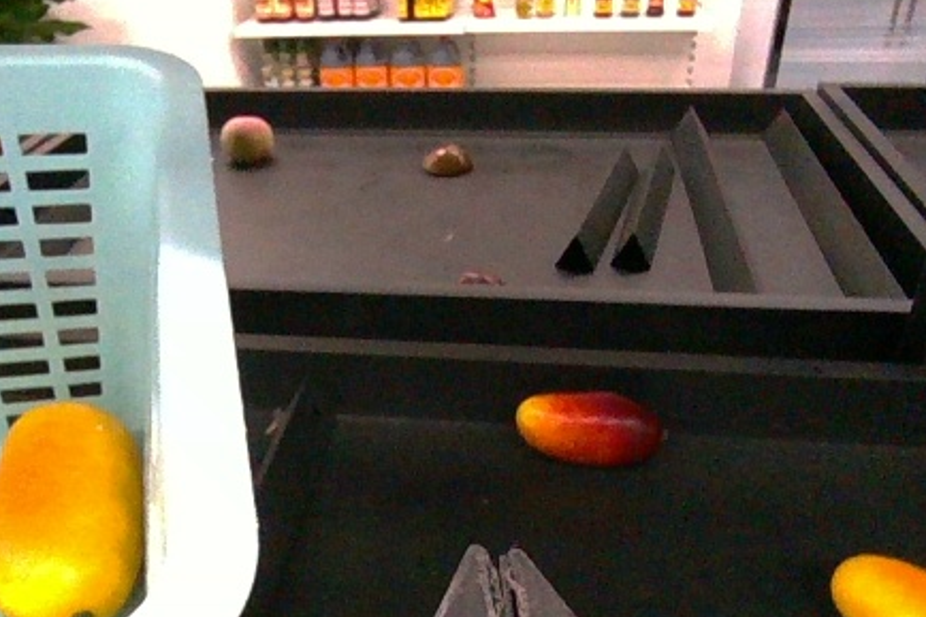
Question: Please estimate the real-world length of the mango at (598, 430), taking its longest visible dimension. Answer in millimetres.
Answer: 122 millimetres.

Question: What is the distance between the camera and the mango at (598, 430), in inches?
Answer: 28.4 inches.

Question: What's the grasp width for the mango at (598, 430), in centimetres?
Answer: 6.4 centimetres.

